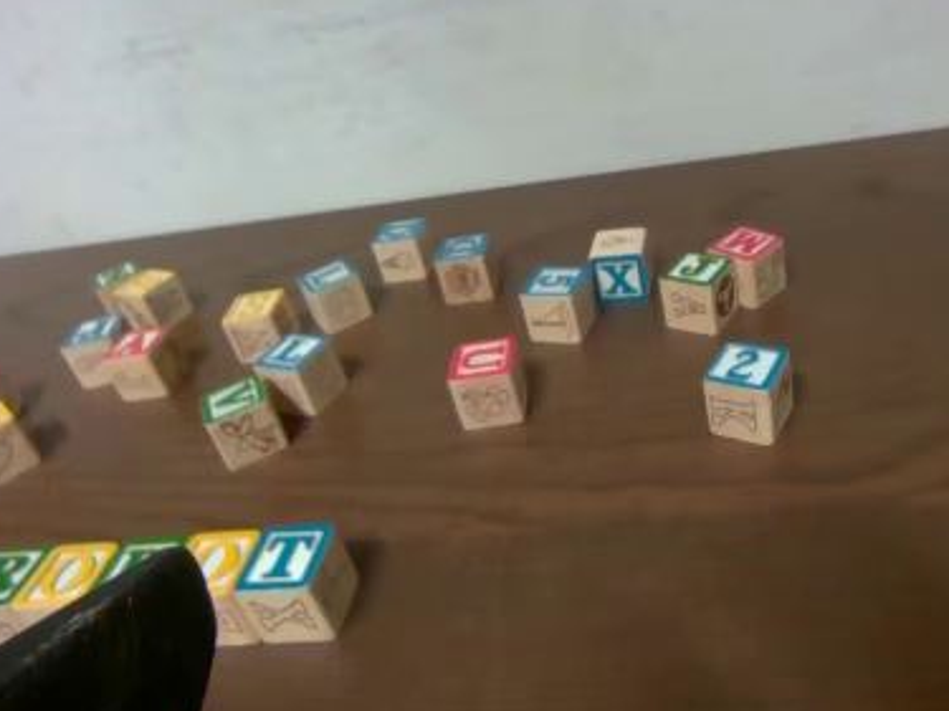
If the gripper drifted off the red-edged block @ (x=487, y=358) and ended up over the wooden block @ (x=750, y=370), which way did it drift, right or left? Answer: right
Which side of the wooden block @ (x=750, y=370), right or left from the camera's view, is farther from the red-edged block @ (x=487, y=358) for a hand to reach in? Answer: right
